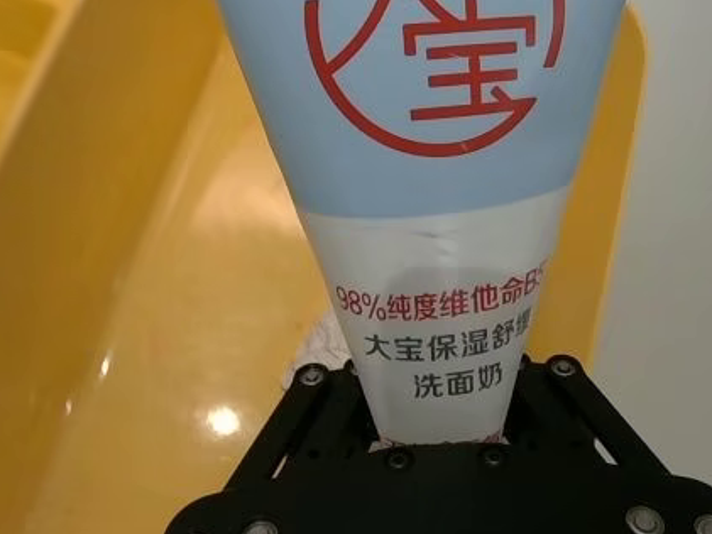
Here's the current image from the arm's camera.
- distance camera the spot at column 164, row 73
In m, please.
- 0.294 meters.
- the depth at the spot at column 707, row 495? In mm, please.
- 107 millimeters.
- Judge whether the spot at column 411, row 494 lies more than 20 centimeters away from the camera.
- No.
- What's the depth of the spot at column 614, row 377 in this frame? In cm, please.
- 32.2 centimeters.
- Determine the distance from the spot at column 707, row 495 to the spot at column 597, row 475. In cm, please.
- 1.8 centimeters.
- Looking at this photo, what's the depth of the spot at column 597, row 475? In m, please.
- 0.111 meters.
